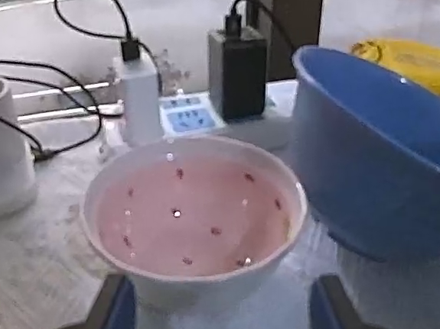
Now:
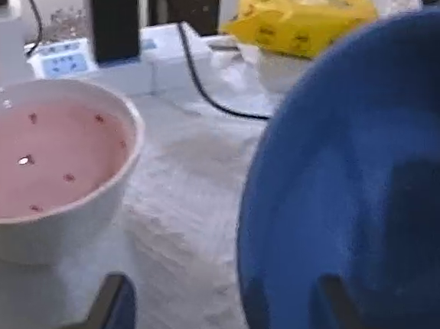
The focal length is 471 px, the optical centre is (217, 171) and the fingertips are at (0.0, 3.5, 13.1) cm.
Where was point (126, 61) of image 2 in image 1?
[254, 118]
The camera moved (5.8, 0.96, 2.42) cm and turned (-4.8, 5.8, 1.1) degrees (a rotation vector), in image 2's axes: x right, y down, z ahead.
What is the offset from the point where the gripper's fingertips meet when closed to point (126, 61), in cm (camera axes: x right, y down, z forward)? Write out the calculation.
In image 1: (254, 118)
Lens distortion: small
With the camera's turn undone = (254, 118) rotated by (4.8, -5.8, -1.1) degrees = (205, 77)
Disparity in x = 205 - 126 = 79 px
Pixels from centre = 205 - 217 = -12 px
Depth = (focal length · move right - pixels from centre · move ahead) / disparity = (471 · 5.8 - (-12) · 2.42) / 79 = (2731.8 - (-29.04)) / 79 = 2760.84 / 79 = 34.9 cm
Right of the camera ≈ -6.9 cm
Down from the camera ≈ -8.4 cm
From the fingertips = (right, down, depth) - fingertips = (-6.9, -8.4, 34.9) - (0.0, 3.5, 13.1) = (-6.9, -11.9, 21.8) cm
Would closing now pinch that exact spot? no
